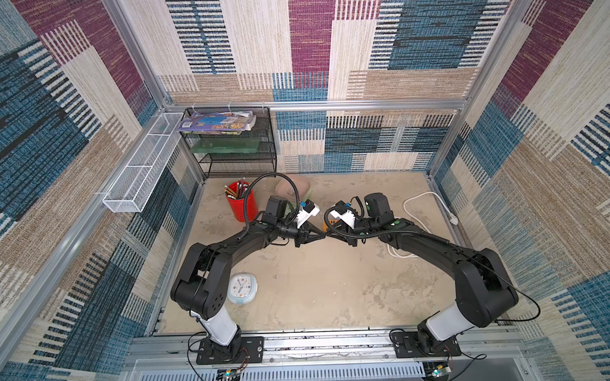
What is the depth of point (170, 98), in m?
0.937
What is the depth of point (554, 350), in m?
0.665
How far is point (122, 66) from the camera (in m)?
0.753
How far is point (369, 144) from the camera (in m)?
1.149
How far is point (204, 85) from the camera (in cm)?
90.2
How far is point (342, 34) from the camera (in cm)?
77.4
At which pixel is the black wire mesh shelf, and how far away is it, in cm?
(252, 152), 95.1 cm
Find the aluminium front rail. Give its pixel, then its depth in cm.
(150, 357), 74.0 cm
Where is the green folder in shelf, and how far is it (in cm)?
(205, 145), 100.8 cm
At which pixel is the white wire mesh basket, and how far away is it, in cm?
(126, 194), 70.6 cm
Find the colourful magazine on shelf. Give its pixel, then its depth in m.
(233, 123), 0.830 m
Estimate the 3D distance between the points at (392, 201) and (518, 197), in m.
0.454
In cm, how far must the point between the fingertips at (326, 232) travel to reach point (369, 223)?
15.4
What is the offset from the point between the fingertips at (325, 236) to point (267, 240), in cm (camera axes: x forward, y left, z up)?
-14.1, 17.4, 1.0
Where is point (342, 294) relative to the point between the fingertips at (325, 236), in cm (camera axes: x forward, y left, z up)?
4.4, -6.6, -21.6
